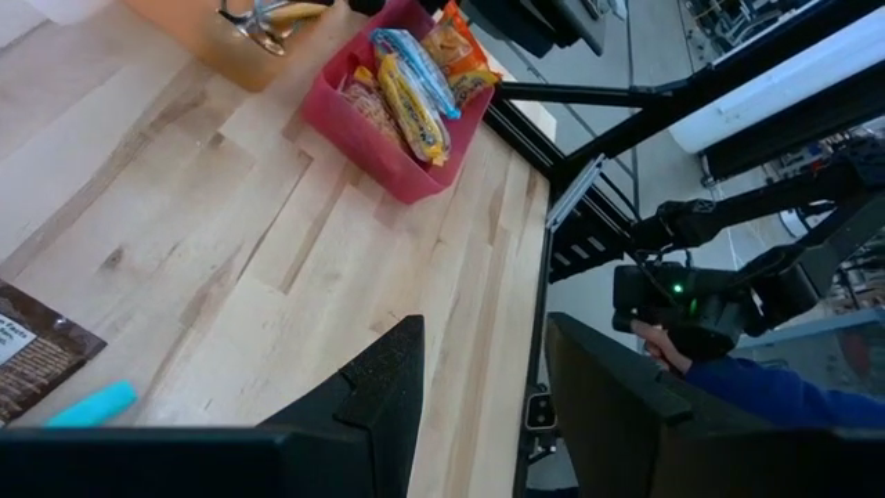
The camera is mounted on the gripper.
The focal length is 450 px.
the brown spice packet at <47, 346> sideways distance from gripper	Left by 27 centimetres.
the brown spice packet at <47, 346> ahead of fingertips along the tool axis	15 centimetres.
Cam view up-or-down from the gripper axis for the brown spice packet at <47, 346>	Down.
